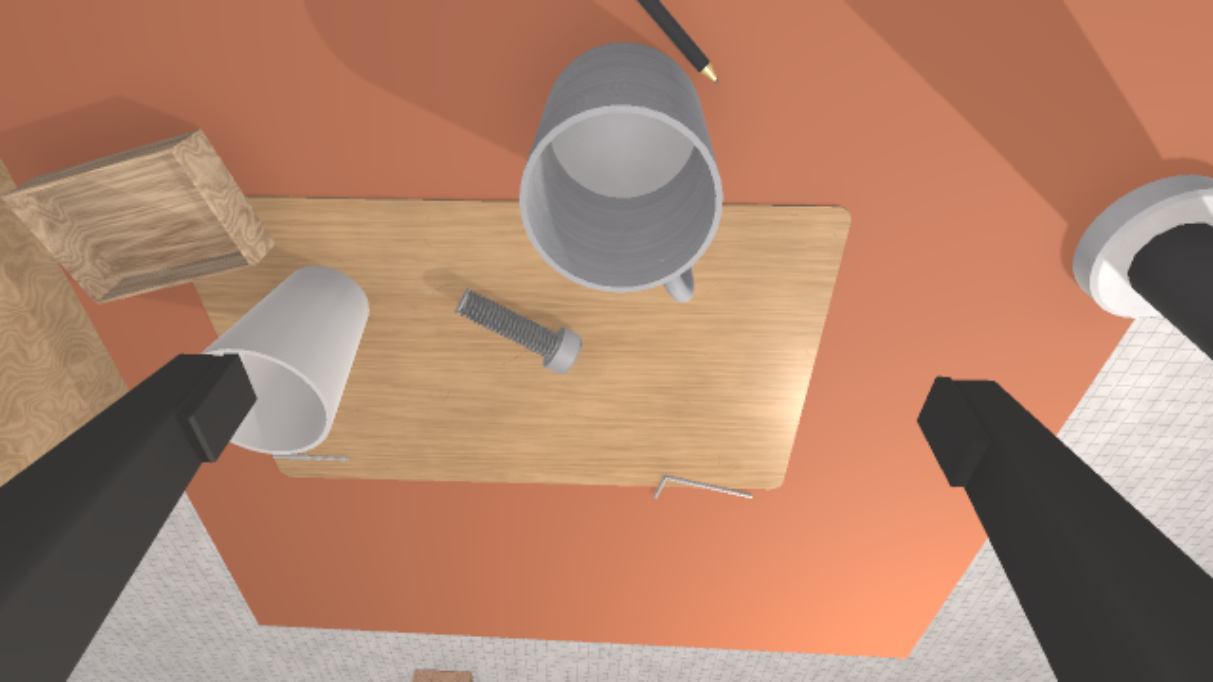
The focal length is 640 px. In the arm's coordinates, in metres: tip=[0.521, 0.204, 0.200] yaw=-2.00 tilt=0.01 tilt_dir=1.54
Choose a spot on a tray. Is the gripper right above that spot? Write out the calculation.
Tray: at (144, 218)
Spot straight below the gripper: (617, 11)
Gap right in the picture ≈ -0.298 m
Gap up in the picture ≈ -0.128 m
Picture right, in the arm's axes = (cos(yaw), sin(yaw)) = (cos(-2.00), sin(-2.00)) = (-0.416, -0.909)
Picture up, in the arm's axes = (-sin(yaw), cos(yaw)) = (0.909, -0.416)
Move = gap right × picture right + gap up × picture up = -0.298 × (-0.416, -0.909) + (-0.128) × (0.909, -0.416) = (0.008, 0.324) m
Goal = tip + move = (0.521, 0.204) + (0.008, 0.324) = (0.529, 0.528) m
Distance to move = √(0.008² + 0.324²) = 0.324 m
Lined up (within 0.02 m)? 0.324 ≥ 0.02, so no
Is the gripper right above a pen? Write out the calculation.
Pen: at (679, 36)
Spot straight below the gripper: (617, 11)
Gap right in the picture ≈ 0.033 m
Gap up in the picture ≈ -0.009 m
Picture right, in the arm's axes = (cos(yaw), sin(yaw)) = (cos(-2.00), sin(-2.00)) = (-0.416, -0.909)
Picture up, in the arm's axes = (-sin(yaw), cos(yaw)) = (0.909, -0.416)
Move = gap right × picture right + gap up × picture up = 0.033 × (-0.416, -0.909) + (-0.009) × (0.909, -0.416) = (-0.022, -0.026) m
Goal = tip + move = (0.521, 0.204) + (-0.022, -0.026) = (0.499, 0.178) m
Distance to move = √((-0.022)² + (-0.026)²) = 0.034 m
Lined up (within 0.02 m)? 0.034 ≥ 0.02, so no
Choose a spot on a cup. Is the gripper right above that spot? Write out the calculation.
Cup: at (304, 341)
Spot straight below the gripper: (617, 11)
Gap right in the picture ≈ -0.171 m
Gap up in the picture ≈ -0.160 m
Picture right, in the arm's axes = (cos(yaw), sin(yaw)) = (cos(-2.00), sin(-2.00)) = (-0.416, -0.909)
Picture up, in the arm's axes = (-sin(yaw), cos(yaw)) = (0.909, -0.416)
Move = gap right × picture right + gap up × picture up = -0.171 × (-0.416, -0.909) + (-0.160) × (0.909, -0.416) = (-0.074, 0.222) m
Goal = tip + move = (0.521, 0.204) + (-0.074, 0.222) = (0.447, 0.426) m
Distance to move = √((-0.074)² + 0.222²) = 0.234 m
Lined up (within 0.02 m)? 0.234 ≥ 0.02, so no
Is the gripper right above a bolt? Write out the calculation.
Bolt: at (524, 330)
Spot straight below the gripper: (617, 11)
Gap right in the picture ≈ -0.056 m
Gap up in the picture ≈ -0.193 m
Picture right, in the arm's axes = (cos(yaw), sin(yaw)) = (cos(-2.00), sin(-2.00)) = (-0.416, -0.909)
Picture up, in the arm's axes = (-sin(yaw), cos(yaw)) = (0.909, -0.416)
Move = gap right × picture right + gap up × picture up = -0.056 × (-0.416, -0.909) + (-0.193) × (0.909, -0.416) = (-0.152, 0.131) m
Goal = tip + move = (0.521, 0.204) + (-0.152, 0.131) = (0.369, 0.335) m
Distance to move = √((-0.152)² + 0.131²) = 0.201 m
Lined up (within 0.02 m)? 0.201 ≥ 0.02, so no
